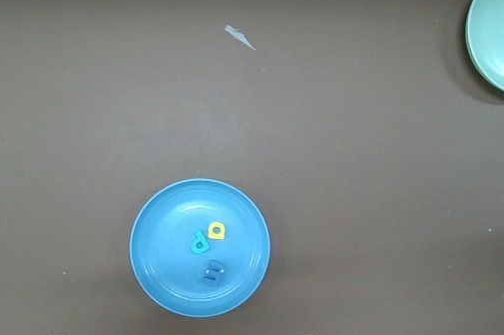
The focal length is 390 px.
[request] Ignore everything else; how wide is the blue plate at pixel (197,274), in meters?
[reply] 0.197 m
